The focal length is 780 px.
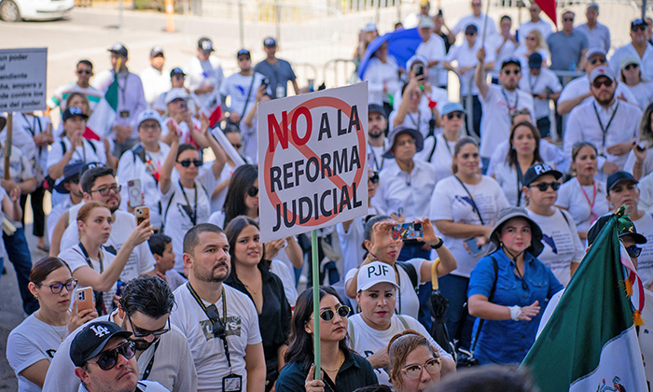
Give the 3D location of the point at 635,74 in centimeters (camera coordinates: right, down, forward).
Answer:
(420, -165, 1064)

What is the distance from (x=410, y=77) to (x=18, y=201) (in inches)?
204

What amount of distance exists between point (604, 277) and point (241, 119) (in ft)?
27.4

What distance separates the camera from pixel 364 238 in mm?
6773

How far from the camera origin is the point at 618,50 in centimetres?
1200

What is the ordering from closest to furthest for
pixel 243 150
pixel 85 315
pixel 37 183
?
1. pixel 85 315
2. pixel 37 183
3. pixel 243 150

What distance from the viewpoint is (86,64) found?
10766mm

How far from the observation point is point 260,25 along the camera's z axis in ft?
77.5

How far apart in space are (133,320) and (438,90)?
7487mm

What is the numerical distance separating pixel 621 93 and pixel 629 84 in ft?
2.89

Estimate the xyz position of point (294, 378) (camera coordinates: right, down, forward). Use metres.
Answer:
(-0.19, 1.05, 4.51)

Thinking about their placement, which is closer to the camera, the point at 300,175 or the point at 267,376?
the point at 300,175

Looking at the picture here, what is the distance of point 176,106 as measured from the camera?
985 centimetres

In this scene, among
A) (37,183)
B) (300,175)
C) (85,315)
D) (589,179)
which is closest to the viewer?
(300,175)

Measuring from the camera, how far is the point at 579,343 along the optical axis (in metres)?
4.21

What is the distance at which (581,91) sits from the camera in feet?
34.8

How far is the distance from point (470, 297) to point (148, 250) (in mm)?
2638

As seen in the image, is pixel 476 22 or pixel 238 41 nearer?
pixel 476 22

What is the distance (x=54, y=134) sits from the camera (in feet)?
32.8

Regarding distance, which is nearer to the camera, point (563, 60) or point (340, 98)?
point (340, 98)

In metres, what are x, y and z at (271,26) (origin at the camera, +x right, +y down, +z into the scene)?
(-1.61, -5.00, 23.16)

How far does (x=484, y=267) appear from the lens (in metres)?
5.90

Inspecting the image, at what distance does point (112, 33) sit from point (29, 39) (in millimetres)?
3141
